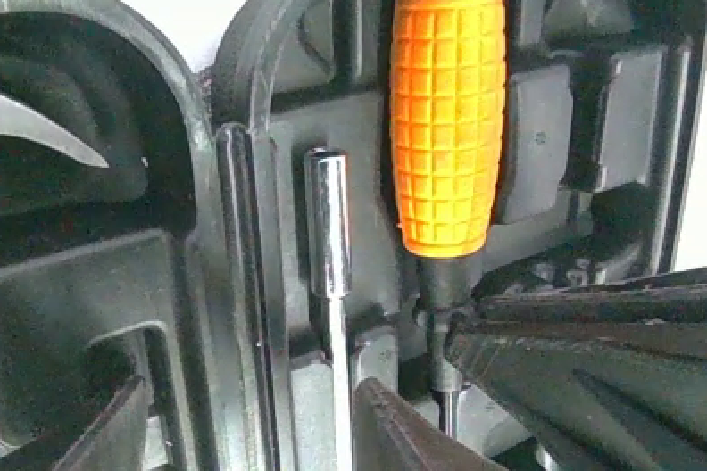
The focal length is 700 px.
Question: In a left-right mirrored copy of this photo, which side shows the tool case seen at [129, 305], left or right?
Answer: Right.

Question: Imagine wiping the image blank with a sideways stroke beginning at the right border. Does the tool case seen at [129, 305] vanish ahead of the centre point?
Answer: No.

